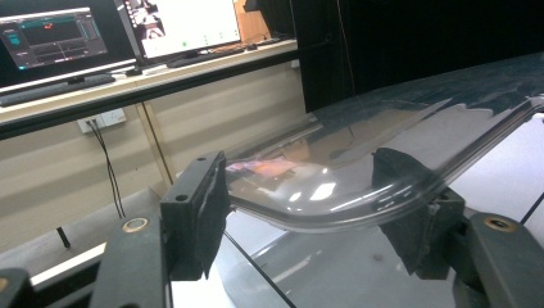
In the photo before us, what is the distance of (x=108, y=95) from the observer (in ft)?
2.83

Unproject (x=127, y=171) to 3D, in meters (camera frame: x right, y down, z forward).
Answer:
(-0.667, 0.078, 1.278)

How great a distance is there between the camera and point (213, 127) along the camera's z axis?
59.21 inches

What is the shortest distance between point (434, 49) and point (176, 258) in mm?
1338

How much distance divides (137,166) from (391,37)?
130.5cm

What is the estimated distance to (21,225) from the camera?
3.579 ft

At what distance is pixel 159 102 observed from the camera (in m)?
1.31

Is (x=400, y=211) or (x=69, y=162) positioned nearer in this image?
(x=400, y=211)

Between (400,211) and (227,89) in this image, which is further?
(227,89)

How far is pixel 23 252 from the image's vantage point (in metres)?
1.45

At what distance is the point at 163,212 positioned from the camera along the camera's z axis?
7.2 cm

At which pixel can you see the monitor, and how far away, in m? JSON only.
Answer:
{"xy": [54, 39], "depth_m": 1.277}

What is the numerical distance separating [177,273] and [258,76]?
1570mm

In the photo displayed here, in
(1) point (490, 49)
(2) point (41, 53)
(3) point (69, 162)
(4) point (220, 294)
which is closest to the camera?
(4) point (220, 294)

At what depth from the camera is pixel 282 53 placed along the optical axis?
1199 mm

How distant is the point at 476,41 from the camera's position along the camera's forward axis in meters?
1.01

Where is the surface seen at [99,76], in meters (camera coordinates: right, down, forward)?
(-0.884, -0.398, 1.412)

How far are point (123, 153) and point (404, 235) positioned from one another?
1.36m
